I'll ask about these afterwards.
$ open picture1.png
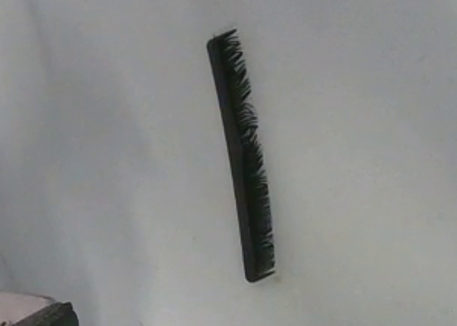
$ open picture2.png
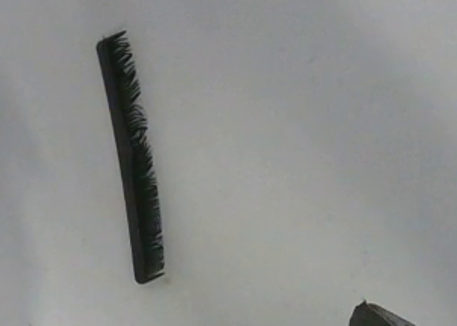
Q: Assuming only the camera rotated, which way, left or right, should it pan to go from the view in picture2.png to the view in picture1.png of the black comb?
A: Left
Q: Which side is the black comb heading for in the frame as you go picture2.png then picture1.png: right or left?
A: Right
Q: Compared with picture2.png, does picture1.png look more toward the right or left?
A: Left
